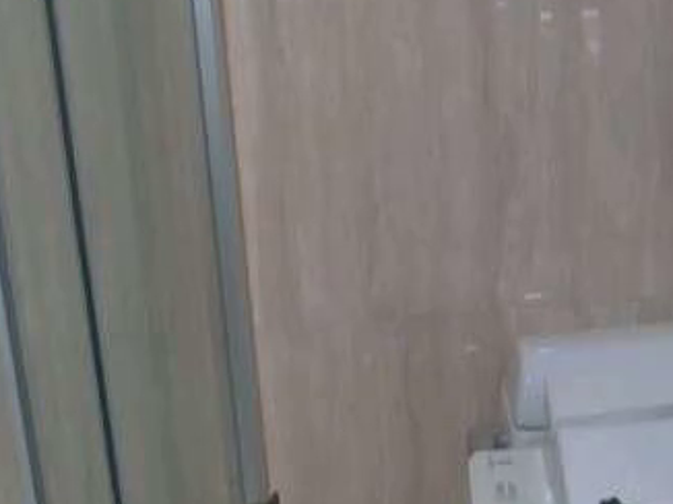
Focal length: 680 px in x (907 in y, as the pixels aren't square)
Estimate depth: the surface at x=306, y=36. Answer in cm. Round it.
about 96 centimetres
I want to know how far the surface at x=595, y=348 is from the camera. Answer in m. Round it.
about 0.80 metres
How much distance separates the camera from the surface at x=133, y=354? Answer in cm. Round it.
about 98 centimetres
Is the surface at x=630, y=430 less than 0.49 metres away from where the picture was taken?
no
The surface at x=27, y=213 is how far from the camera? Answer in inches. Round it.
about 41 inches
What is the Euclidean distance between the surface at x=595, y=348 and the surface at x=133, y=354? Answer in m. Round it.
about 0.63 metres
